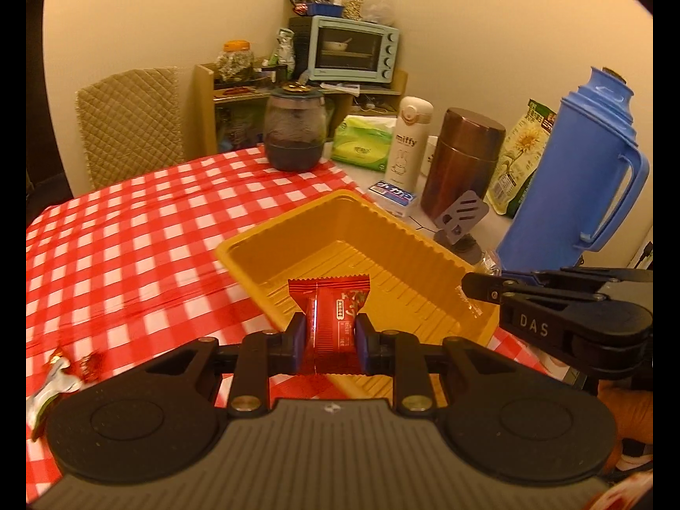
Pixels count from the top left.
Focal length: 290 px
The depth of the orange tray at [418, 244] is 13.8 inches.
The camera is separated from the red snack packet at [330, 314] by 5.8 inches.
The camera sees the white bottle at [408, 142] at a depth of 19.3 inches.
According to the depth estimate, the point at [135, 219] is 16.1 inches from the camera.
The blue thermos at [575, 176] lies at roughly 10.0 inches from the camera.
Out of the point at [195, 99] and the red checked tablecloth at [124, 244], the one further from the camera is the point at [195, 99].
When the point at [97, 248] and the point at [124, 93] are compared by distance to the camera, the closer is the point at [97, 248].
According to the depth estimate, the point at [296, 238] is 14.5 inches from the camera.
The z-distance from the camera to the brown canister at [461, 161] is 16.6 inches.
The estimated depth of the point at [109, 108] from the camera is 29.7 inches.
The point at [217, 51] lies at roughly 39.8 inches from the camera.
